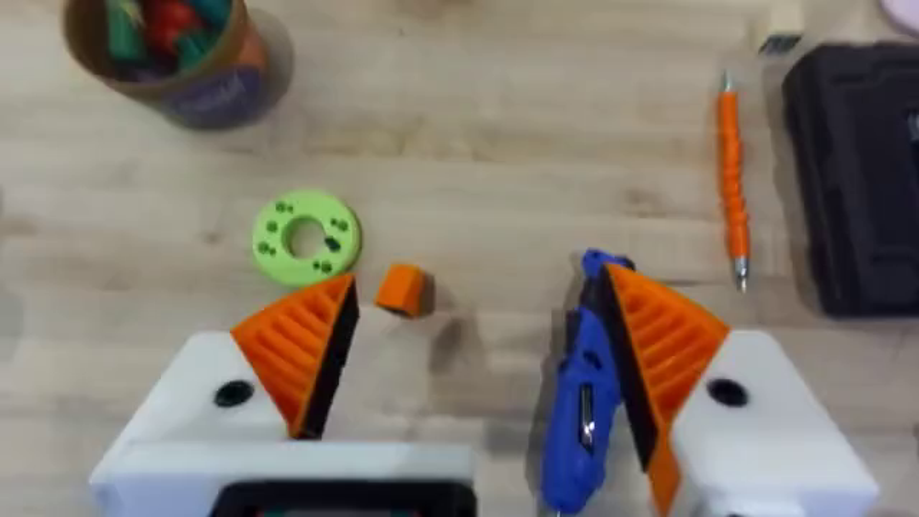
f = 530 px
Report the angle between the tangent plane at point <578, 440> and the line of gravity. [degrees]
85
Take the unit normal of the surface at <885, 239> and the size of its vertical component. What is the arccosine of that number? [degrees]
3
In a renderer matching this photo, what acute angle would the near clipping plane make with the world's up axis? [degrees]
78
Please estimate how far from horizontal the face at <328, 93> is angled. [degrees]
0
